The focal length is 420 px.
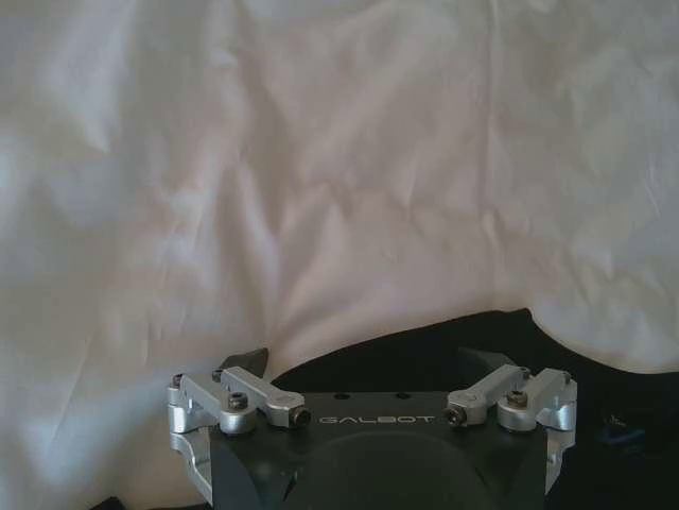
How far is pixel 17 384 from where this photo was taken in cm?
16.0

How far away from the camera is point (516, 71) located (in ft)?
1.170

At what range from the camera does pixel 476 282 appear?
0.261 metres

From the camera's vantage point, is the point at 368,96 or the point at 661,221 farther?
the point at 661,221

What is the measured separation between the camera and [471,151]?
1.008 feet

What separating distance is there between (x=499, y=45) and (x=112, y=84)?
306 millimetres

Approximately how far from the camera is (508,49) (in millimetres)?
364

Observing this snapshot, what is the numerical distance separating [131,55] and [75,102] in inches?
1.81

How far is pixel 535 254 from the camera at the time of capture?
0.292m

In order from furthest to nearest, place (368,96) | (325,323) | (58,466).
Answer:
(368,96) > (325,323) > (58,466)

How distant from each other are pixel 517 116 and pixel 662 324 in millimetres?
195

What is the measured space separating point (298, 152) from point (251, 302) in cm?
10.6

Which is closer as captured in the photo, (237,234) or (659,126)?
(237,234)

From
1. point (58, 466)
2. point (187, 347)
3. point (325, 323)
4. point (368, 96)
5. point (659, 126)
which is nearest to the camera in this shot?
point (58, 466)

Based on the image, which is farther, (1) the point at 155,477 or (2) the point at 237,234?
(2) the point at 237,234

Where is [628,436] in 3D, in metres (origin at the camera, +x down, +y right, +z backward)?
(0.111, 0.181, -0.262)

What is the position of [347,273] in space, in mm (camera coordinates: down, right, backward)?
(7, 3, -234)

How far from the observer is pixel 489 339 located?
24.2 cm

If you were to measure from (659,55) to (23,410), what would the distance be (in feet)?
2.130

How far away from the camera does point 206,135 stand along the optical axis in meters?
0.245

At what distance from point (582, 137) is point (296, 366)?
32.3cm

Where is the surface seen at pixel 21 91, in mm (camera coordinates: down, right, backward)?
(-86, -162, -211)

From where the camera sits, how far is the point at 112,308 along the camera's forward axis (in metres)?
0.187
